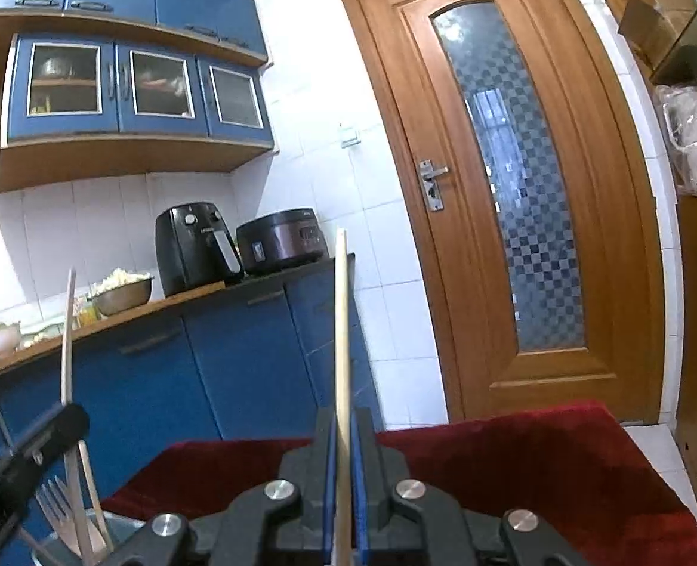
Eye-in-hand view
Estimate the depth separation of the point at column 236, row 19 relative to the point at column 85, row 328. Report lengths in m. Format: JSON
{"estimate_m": 0.70}

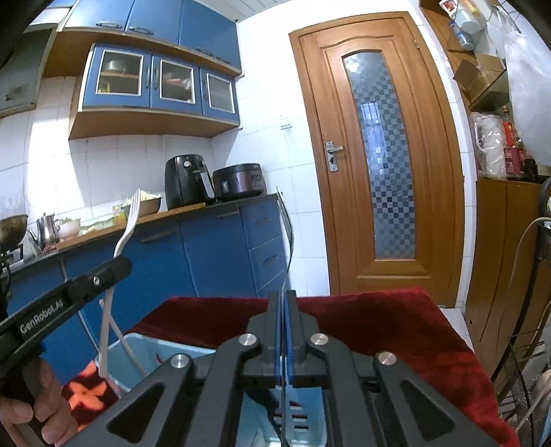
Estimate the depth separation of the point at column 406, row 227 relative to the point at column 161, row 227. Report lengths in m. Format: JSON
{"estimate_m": 0.39}

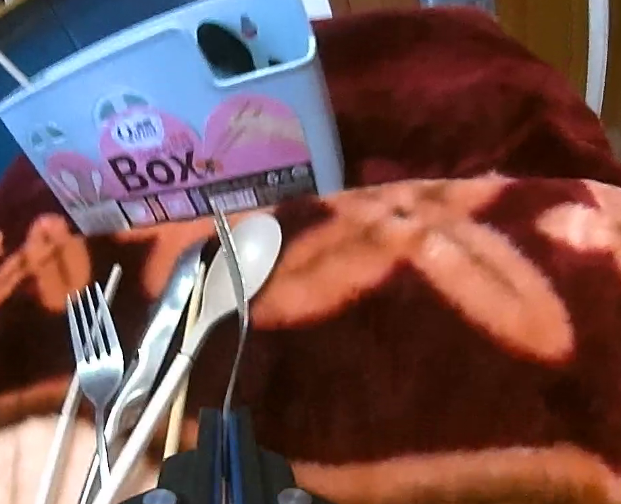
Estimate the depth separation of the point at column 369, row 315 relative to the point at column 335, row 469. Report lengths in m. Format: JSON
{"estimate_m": 0.04}

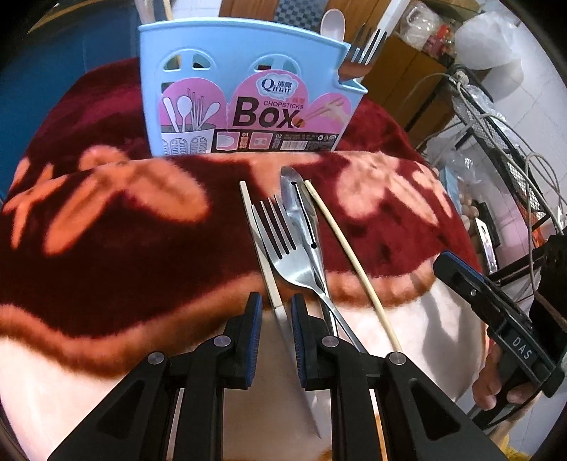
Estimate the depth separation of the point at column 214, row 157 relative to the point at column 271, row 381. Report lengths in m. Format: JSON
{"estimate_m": 0.06}

